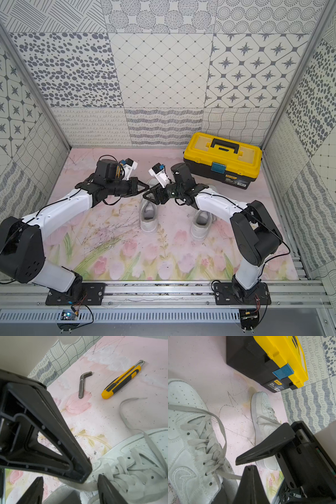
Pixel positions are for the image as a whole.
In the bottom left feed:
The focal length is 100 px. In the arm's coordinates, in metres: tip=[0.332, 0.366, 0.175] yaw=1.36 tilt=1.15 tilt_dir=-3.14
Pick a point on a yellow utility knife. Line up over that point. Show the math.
Yellow utility knife: at (121, 380)
Spot straight below the gripper: (70, 481)
Error right in the image ≈ 0.111 m
Error up in the image ≈ 0.267 m
Image right, in the arm's axes = (cos(yaw), sin(yaw)) = (cos(1.36), sin(1.36)) = (0.209, 0.978)
Image up, in the arm's axes = (-sin(yaw), cos(yaw)) = (-0.978, 0.209)
Move = error right × image right + error up × image up = 0.111 × (0.209, 0.978) + 0.267 × (-0.978, 0.209) = (-0.238, 0.164) m
Goal = tip + move = (0.332, 0.366) + (-0.238, 0.164) = (0.094, 0.530) m
Length of the move = √((-0.238)² + 0.164²) = 0.289 m
Lined up to begin with (within 0.02 m)? 0.289 ≥ 0.02, so no
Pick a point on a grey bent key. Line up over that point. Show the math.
Grey bent key: at (82, 385)
Spot straight below the gripper: (70, 481)
Error right in the image ≈ -0.012 m, after correcting for the viewing angle (in raw pixels, the point is right of the landing spot)
Error up in the image ≈ 0.331 m
Image right, in the arm's axes = (cos(yaw), sin(yaw)) = (cos(1.36), sin(1.36)) = (0.209, 0.978)
Image up, in the arm's axes = (-sin(yaw), cos(yaw)) = (-0.978, 0.209)
Move = error right × image right + error up × image up = -0.012 × (0.209, 0.978) + 0.331 × (-0.978, 0.209) = (-0.326, 0.057) m
Goal = tip + move = (0.332, 0.366) + (-0.326, 0.057) = (0.006, 0.423) m
Length of the move = √((-0.326)² + 0.057²) = 0.331 m
Lined up to begin with (within 0.02 m)? 0.331 ≥ 0.02, so no
